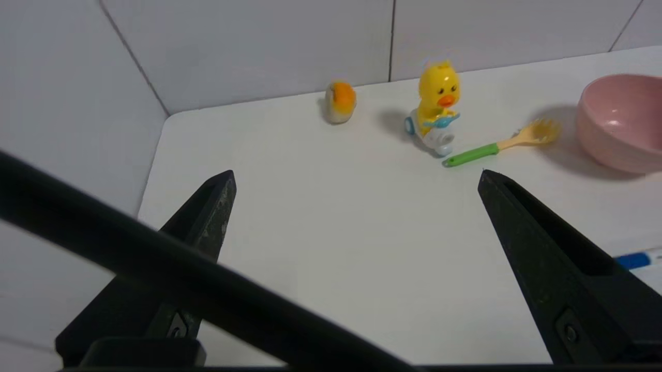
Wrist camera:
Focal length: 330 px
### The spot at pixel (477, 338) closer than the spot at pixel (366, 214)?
Yes.

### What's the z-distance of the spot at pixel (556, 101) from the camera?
Around 20.6 in.

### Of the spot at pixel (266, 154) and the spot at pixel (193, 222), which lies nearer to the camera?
The spot at pixel (193, 222).

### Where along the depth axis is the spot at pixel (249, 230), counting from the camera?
Around 17.0 in.

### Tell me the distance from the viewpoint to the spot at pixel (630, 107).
Around 17.8 in.

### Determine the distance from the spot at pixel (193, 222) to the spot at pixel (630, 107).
Around 23.2 in.

